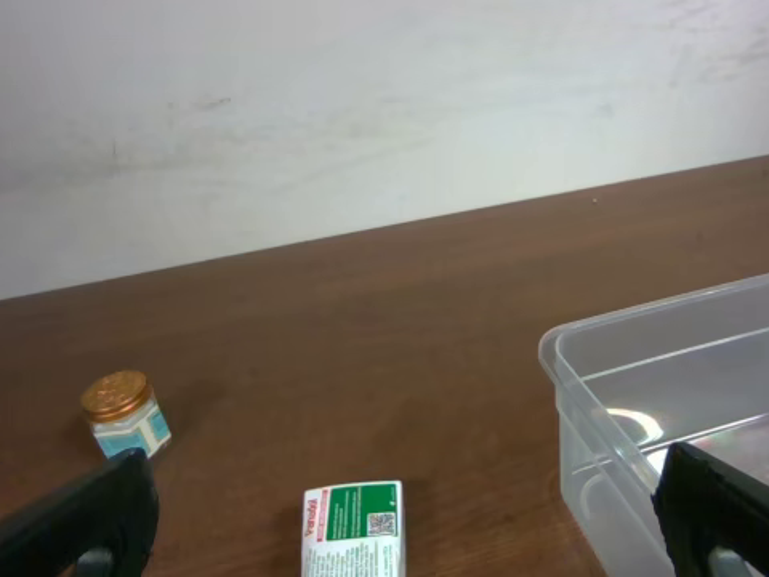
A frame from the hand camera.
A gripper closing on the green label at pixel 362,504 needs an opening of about 3.3 cm.
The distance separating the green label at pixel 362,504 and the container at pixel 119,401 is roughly 16.9 cm.
